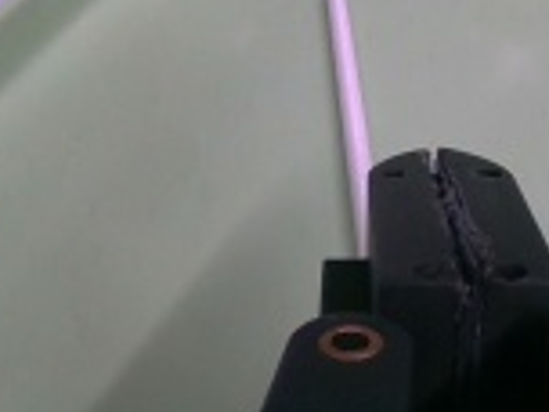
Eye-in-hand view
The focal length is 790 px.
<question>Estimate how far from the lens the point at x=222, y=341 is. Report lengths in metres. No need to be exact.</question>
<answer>Close to 0.14 m.</answer>
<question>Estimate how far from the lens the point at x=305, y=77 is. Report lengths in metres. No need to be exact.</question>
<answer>Close to 0.17 m.</answer>
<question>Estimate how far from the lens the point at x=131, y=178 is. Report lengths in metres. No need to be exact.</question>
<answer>Close to 0.16 m.</answer>
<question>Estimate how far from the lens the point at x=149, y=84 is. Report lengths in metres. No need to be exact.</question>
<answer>Close to 0.17 m.</answer>
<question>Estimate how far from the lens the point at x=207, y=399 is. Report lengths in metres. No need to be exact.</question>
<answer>Close to 0.14 m.</answer>
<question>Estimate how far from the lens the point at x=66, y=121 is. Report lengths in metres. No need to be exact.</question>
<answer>Close to 0.16 m.</answer>
